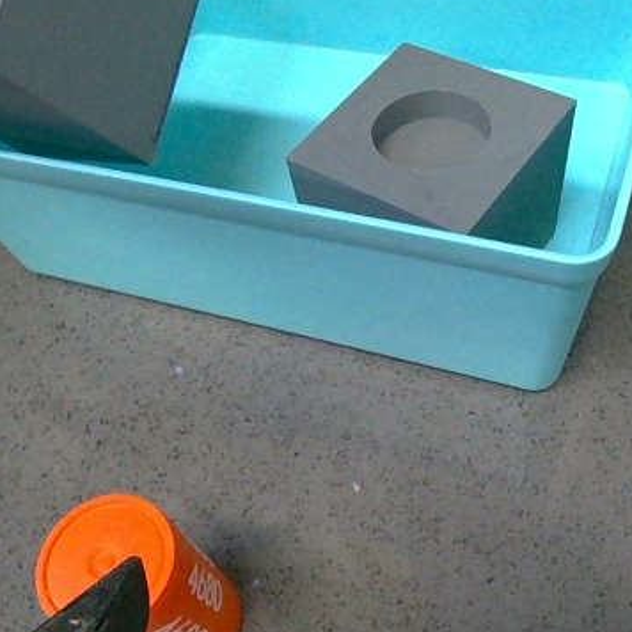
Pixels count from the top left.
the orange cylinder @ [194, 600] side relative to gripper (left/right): left
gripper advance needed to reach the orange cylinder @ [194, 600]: 9.6 centimetres
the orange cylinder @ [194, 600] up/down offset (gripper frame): down: 9.9 centimetres
